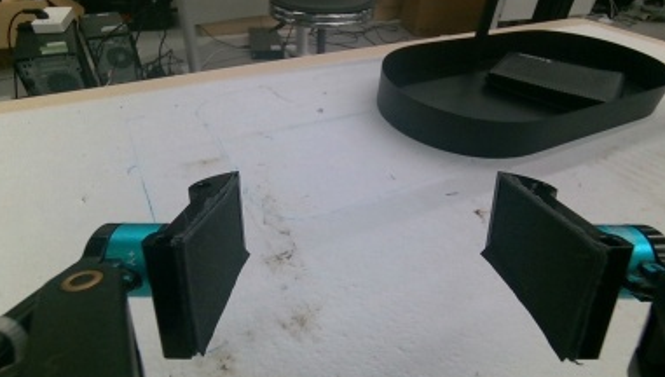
more remote of point 393,294 and point 618,175: Point 618,175
point 479,65 depth value: 41 centimeters
point 295,297 depth estimate: 18 centimeters
point 430,110 depth from viewpoint: 27 centimeters
measured distance point 479,65 to point 295,297: 35 centimeters
point 39,16 z-depth: 121 centimeters
point 170,185 depth value: 24 centimeters
